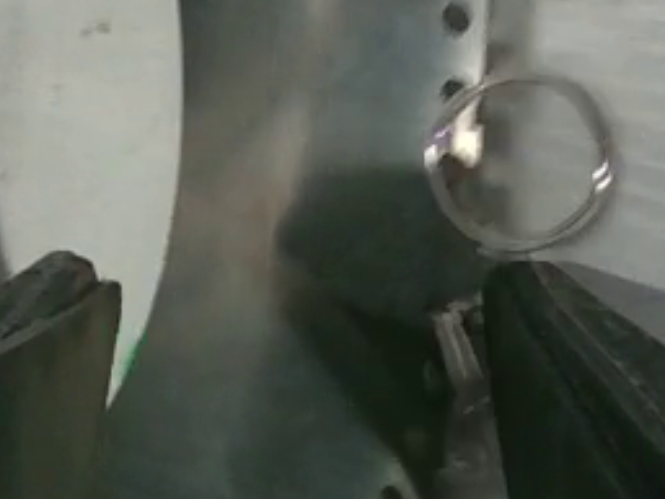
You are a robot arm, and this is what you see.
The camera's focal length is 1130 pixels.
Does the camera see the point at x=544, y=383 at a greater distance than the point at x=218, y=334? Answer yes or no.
no
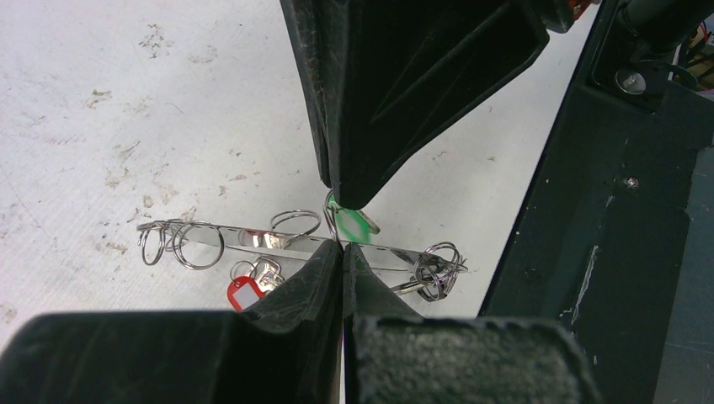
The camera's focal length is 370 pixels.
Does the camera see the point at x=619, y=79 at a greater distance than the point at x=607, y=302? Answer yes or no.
yes
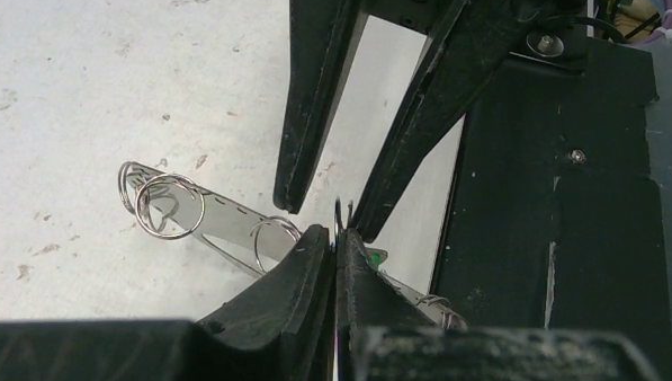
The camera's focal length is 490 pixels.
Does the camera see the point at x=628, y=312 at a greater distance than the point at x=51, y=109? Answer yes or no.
no
